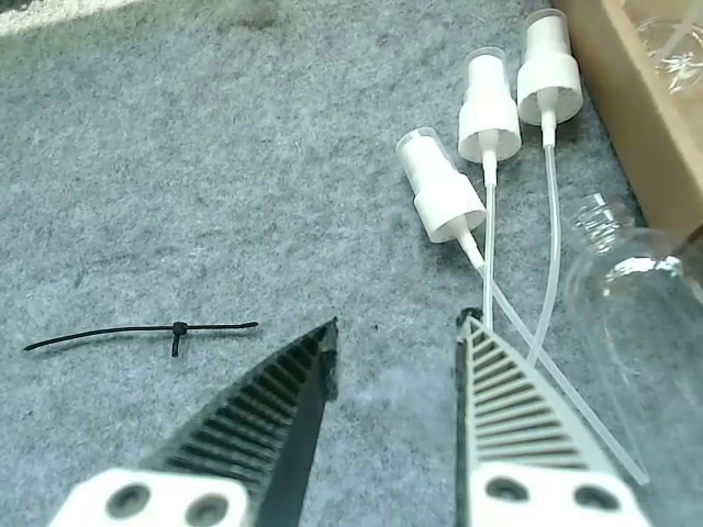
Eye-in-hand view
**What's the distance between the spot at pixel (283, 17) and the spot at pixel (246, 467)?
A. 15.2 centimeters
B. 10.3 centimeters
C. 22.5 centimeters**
C

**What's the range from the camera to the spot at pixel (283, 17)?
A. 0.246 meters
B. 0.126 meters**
A

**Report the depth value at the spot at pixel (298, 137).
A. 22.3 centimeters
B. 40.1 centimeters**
A

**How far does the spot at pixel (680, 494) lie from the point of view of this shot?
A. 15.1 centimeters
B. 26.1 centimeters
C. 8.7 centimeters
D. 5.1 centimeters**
A

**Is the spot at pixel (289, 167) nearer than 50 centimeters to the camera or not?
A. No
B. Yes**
B

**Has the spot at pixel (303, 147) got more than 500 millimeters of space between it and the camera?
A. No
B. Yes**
A

